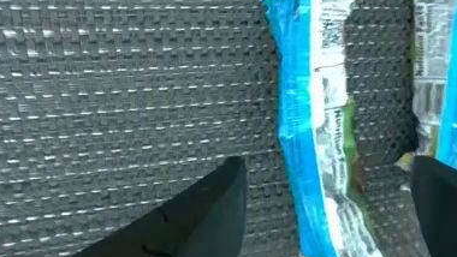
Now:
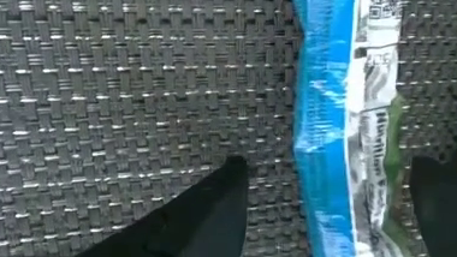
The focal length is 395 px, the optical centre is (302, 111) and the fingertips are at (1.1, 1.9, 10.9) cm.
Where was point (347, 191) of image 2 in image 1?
[317, 166]
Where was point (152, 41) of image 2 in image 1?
[181, 69]
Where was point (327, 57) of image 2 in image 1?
[297, 74]
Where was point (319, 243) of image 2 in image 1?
[302, 210]
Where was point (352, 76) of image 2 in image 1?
[314, 85]
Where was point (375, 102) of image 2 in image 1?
[333, 103]
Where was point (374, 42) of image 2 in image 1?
[327, 63]
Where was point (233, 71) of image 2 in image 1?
[236, 87]
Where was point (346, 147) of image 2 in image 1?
[315, 134]
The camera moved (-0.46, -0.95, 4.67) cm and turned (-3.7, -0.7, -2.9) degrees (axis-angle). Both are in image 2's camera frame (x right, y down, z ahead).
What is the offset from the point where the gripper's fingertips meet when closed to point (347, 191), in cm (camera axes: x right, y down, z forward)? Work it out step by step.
In image 1: (317, 166)
Lens distortion: small
With the camera's turn undone = (317, 166) rotated by (3.7, 0.7, 2.9) degrees = (320, 141)
Shift in y = 141 - 191 = -50 px
Pixels from centre = 141 - 111 = 30 px
Depth = (focal length * move down - pixels from centre * move ahead) / shift = (395 * (-0.95) - 30 * 4.67) / (-50) = (-375.25 - 140.1) / (-50) = -515.35 / (-50) = 10.3 cm
Right of the camera = (x - centre x) * depth / focal length = (347 - 302) * 10.3 / 395 = 1.2 cm
Down from the camera = (y - centre y) * depth / focal length = (191 - 111) * 10.3 / 395 = 2.1 cm
From the fingertips = (right, down, depth) - fingertips = (1.2, 2.1, 10.3) - (1.1, 1.9, 10.9) = (0.1, 0.2, -0.6) cm
Is that point where the fingertips would close? yes
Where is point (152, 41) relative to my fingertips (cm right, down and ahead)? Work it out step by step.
In image 1: (181, 69)
Lens distortion: small
With the camera's turn undone = (181, 69) rotated by (3.7, 0.7, 2.9) degrees = (188, 37)
Shift in x = 188 - 152 = 36 px
Pixels from centre = 188 - 302 = -114 px
Depth = (focal length * move right - pixels from centre * move ahead) / shift = (395 * (-0.46) - (-114) * 4.67) / 36 = (-181.7 - (-532.38)) / 36 = 350.68 / 36 = 9.7 cm
Right of the camera = (x - centre x) * depth / focal length = (152 - 302) * 9.7 / 395 = -3.7 cm
Down from the camera = (y - centre y) * depth / focal length = (41 - 111) * 9.7 / 395 = -1.7 cm
From the fingertips = (right, down, depth) - fingertips = (-3.7, -1.7, 9.7) - (1.1, 1.9, 10.9) = (-4.8, -3.6, -1.2) cm
Is that point where the fingertips would close? no
